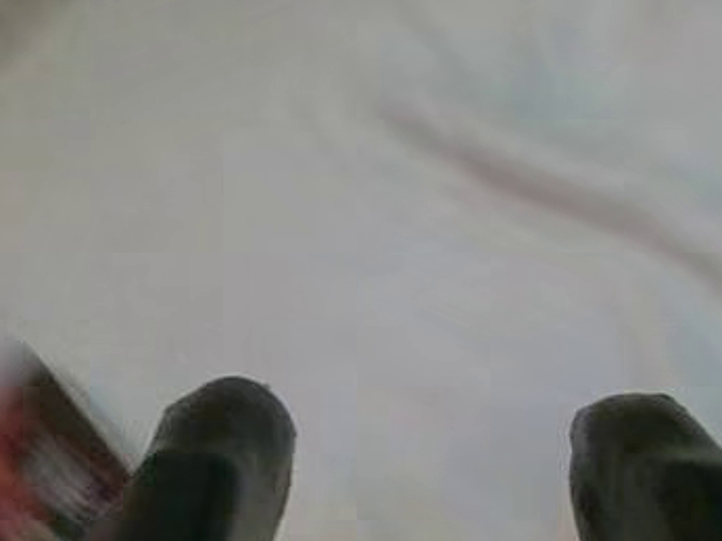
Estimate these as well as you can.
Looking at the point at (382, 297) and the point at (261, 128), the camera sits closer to the point at (382, 297).
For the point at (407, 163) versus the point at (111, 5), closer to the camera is the point at (407, 163).
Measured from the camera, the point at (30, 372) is 11.8 inches away.
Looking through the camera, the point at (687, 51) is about 10.5 inches away.
